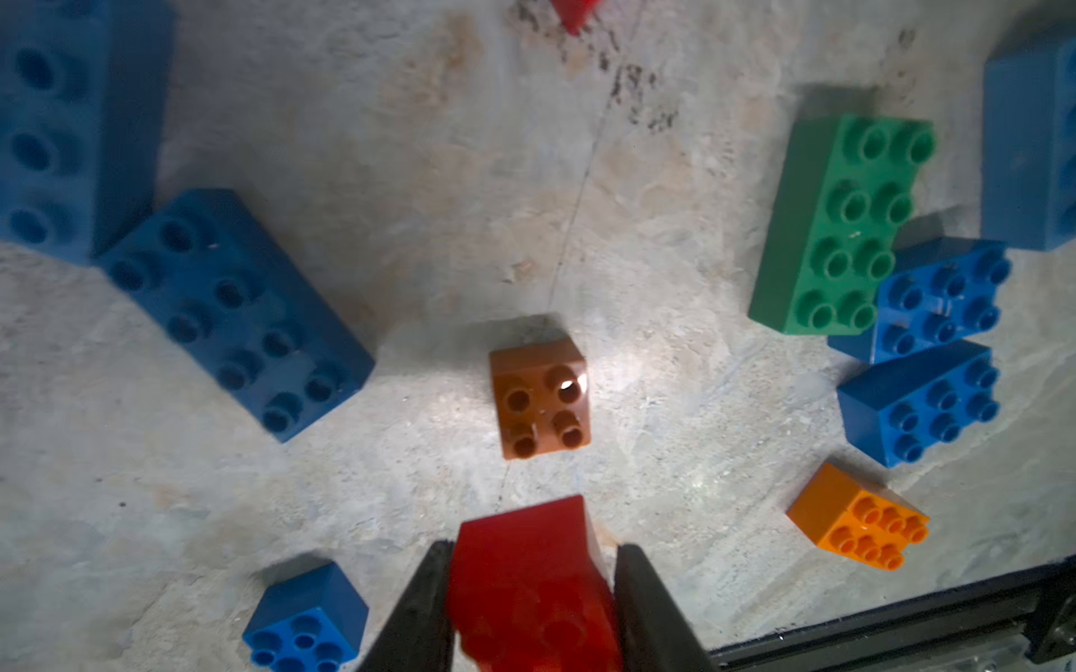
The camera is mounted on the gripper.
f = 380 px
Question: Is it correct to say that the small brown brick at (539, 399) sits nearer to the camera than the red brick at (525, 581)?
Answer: no

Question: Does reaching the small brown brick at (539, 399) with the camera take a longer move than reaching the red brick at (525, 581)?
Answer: yes

